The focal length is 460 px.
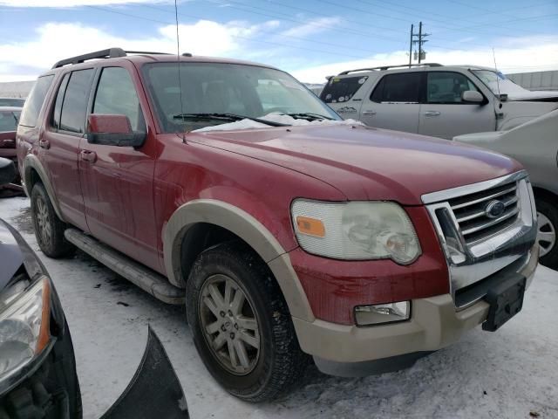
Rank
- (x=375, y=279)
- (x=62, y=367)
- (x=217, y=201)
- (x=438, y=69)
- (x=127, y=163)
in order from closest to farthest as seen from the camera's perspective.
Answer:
(x=62, y=367) < (x=375, y=279) < (x=217, y=201) < (x=127, y=163) < (x=438, y=69)

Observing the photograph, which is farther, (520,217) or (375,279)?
(520,217)

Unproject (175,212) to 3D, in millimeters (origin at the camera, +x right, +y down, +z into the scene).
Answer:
(-557, 16, 2494)

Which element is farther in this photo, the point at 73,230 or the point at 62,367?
the point at 73,230

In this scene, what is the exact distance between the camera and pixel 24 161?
15.5ft

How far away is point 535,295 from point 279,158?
2.57m

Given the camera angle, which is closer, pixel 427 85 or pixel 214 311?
pixel 214 311

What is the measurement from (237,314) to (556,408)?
5.44ft

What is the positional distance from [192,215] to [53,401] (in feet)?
3.77

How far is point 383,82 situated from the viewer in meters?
8.48

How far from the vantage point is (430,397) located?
2.38 m

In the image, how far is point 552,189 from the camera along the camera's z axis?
391 cm

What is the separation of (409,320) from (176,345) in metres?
1.63

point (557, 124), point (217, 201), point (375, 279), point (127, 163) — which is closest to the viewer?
point (375, 279)

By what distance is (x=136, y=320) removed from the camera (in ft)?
10.7

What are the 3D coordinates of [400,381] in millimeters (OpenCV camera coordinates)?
(663, 938, 2520)

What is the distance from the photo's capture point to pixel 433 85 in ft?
25.9

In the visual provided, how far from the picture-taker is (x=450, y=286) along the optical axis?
6.24 ft

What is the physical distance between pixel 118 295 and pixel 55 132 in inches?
63.4

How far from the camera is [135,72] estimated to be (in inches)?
122

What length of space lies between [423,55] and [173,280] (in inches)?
1621

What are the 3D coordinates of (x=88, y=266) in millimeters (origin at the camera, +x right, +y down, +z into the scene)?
(-1828, 548, 4438)

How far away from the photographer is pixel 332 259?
1850 millimetres
